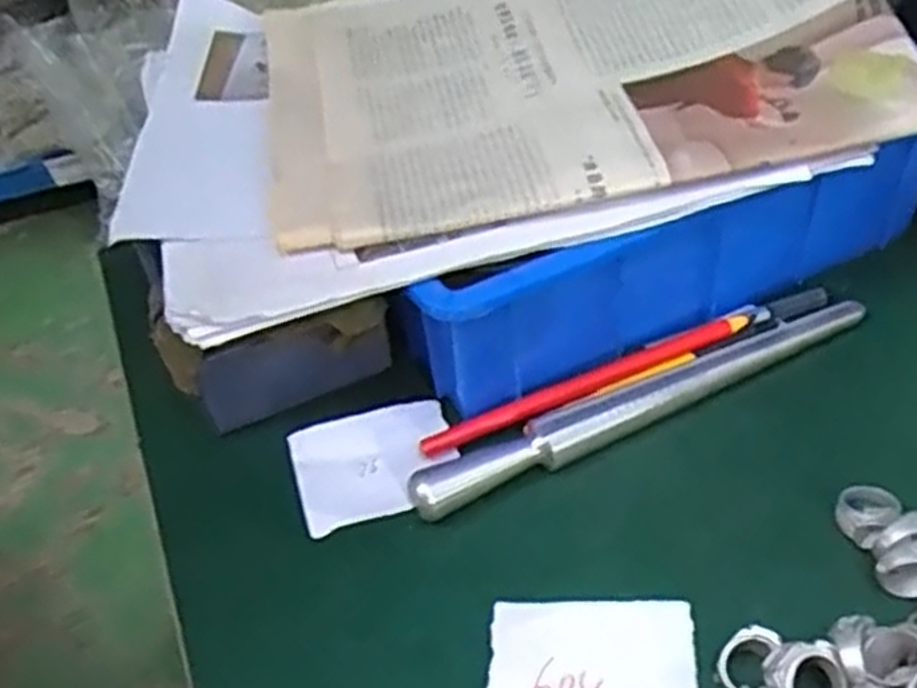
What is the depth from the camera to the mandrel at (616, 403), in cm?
42.3
